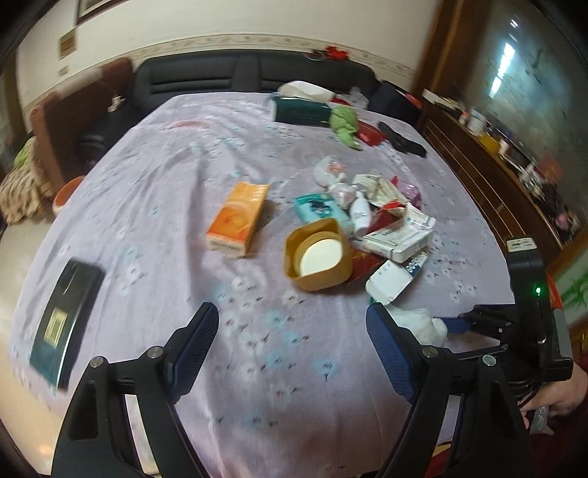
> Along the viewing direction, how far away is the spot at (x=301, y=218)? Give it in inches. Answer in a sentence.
The spot at (x=301, y=218) lies at roughly 11.6 in from the camera.
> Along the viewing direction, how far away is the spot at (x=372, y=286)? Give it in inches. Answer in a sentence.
The spot at (x=372, y=286) lies at roughly 8.3 in from the camera.
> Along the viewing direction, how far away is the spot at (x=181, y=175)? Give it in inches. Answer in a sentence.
The spot at (x=181, y=175) lies at roughly 12.6 in from the camera.
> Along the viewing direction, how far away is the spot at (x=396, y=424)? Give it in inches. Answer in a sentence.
The spot at (x=396, y=424) lies at roughly 5.9 in from the camera.
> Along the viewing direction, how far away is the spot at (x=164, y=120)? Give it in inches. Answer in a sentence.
The spot at (x=164, y=120) lies at roughly 17.5 in from the camera.
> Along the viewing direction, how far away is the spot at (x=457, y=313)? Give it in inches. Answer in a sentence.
The spot at (x=457, y=313) lies at roughly 9.7 in from the camera.
